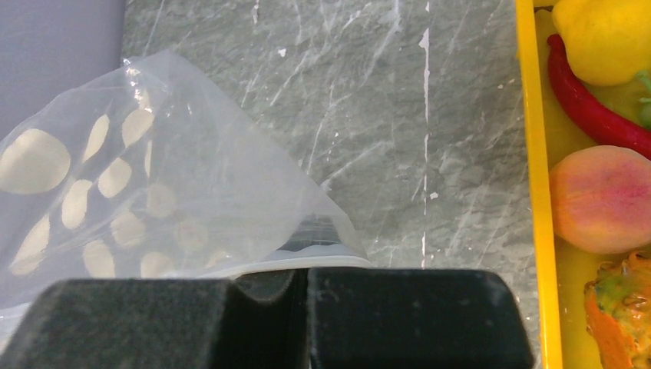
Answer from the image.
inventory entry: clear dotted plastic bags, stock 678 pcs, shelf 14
What is the depth separation between pixel column 484, row 212 and pixel column 209, row 58, the farther of the two (inches)? Round it. Say it as you would aloud.
six inches
What's the camera depth reading for the yellow rectangular tray @ column 539, row 154 (inches)? Round it. Say it as you would aloud.
ten inches
How much distance separates the camera from pixel column 358, row 90 (inches)? Round it. Say it as you would aloud.
fifteen inches
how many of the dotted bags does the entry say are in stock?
678 pcs
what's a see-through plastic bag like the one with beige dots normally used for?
holding or packing things
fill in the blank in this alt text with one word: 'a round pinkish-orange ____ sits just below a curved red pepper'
peach
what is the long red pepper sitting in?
a yellow tray
Distance of pixel column 616, row 281 from camera < 4 inches? Return a boolean.
false
